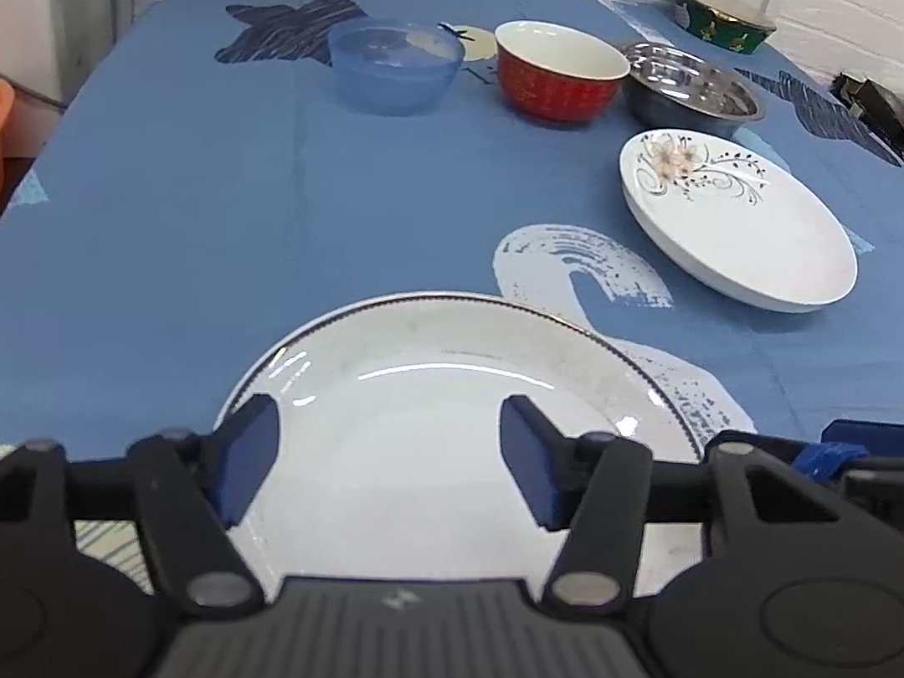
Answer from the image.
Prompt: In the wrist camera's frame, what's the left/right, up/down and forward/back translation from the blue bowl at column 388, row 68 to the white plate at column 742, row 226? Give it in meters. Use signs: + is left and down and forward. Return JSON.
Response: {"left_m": -0.245, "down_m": 0.106, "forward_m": -0.019}

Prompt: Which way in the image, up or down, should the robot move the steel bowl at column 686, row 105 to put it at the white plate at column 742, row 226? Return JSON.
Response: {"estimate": "down"}

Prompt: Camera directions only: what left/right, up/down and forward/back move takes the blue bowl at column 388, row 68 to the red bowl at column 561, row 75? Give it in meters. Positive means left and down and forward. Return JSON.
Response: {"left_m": -0.119, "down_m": 0.002, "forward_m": 0.002}

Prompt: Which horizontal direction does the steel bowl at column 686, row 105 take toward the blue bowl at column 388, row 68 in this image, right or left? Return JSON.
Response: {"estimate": "left"}

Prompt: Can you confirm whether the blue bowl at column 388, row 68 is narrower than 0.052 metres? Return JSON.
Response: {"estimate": false}

